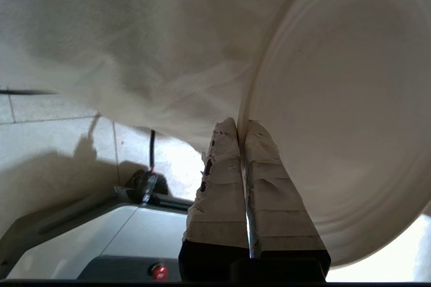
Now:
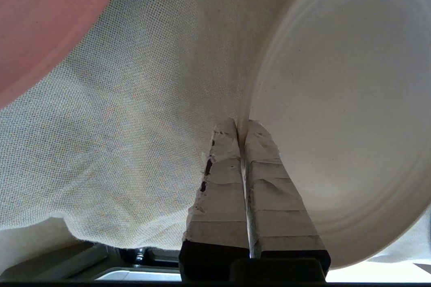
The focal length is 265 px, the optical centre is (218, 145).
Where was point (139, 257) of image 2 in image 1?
[146, 198]
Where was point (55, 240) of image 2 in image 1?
[61, 195]
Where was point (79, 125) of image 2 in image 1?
out of view
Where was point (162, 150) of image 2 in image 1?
[187, 12]
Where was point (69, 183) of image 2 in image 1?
[115, 31]
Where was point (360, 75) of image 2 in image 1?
out of view
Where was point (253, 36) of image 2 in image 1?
out of view
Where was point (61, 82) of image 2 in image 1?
out of view
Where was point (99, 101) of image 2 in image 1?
out of view
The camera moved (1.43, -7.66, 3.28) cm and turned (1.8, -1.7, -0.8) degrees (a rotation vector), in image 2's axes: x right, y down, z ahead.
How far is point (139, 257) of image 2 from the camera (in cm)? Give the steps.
Same point in image 1: (146, 198)
Lens distortion: small
Corrected for the turn = (146, 198) rotated by (-1.8, 1.7, 0.8) degrees = (153, 205)
Shift in y = 205 - 257 = -52 px
Pixels from centre = 205 - 145 = 60 px
Depth = (focal length * move down - pixels from centre * move ahead) / shift = (265 * (-7.66) - 60 * 3.28) / (-52) = (-2029.9 - 196.8) / (-52) = -2226.7 / (-52) = 42.8 cm
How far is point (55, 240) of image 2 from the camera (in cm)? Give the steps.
Same point in image 1: (61, 195)
Lens distortion: small
Corrected for the turn = (61, 195) rotated by (-1.8, 1.7, 0.8) degrees = (70, 201)
Shift in y = 201 - 240 = -39 px
Pixels from centre = 201 - 145 = 56 px
Depth = (focal length * move down - pixels from centre * move ahead) / shift = (265 * (-7.66) - 56 * 3.28) / (-39) = (-2029.9 - 183.68) / (-39) = -2213.58 / (-39) = 56.8 cm
